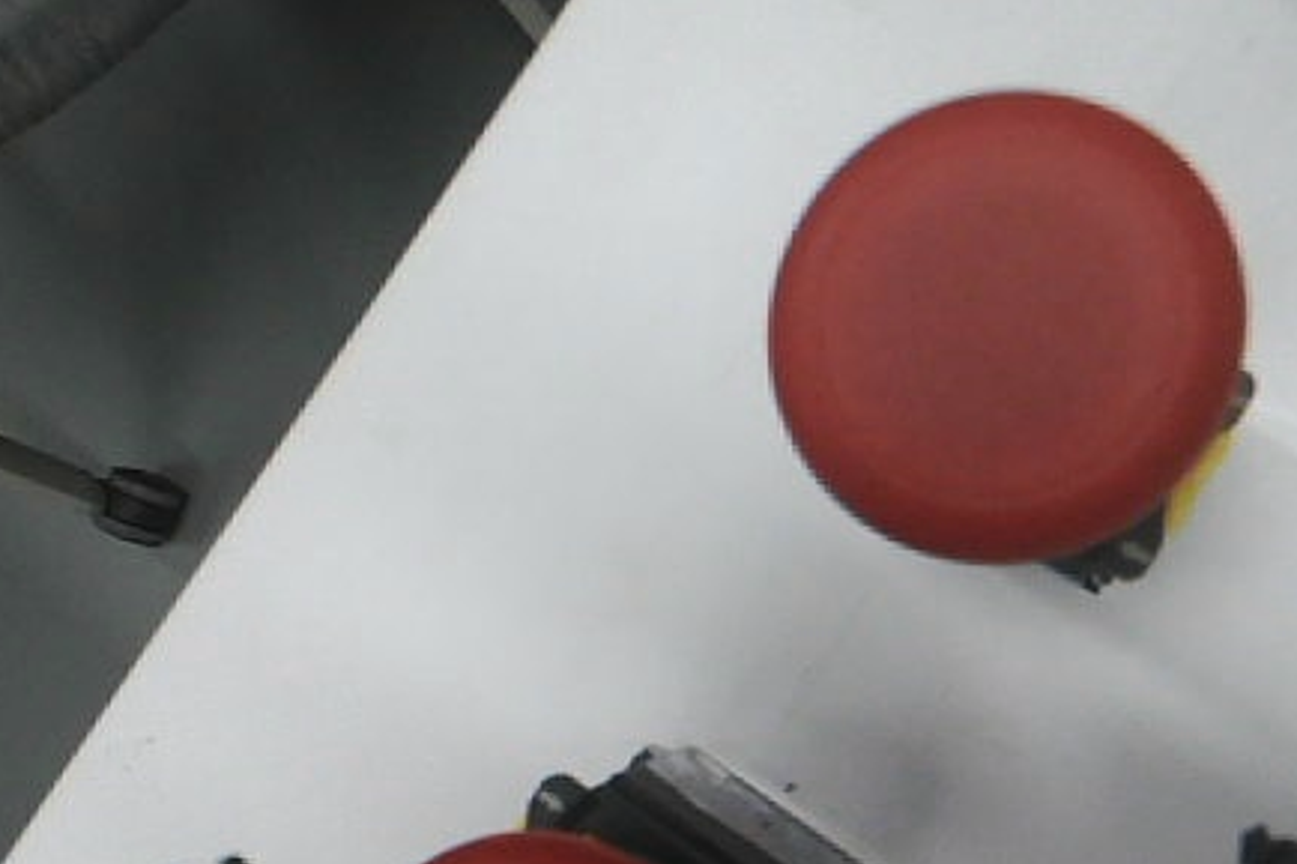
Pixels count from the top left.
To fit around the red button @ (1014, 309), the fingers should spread four centimetres.
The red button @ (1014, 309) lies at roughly twelve centimetres from the camera.
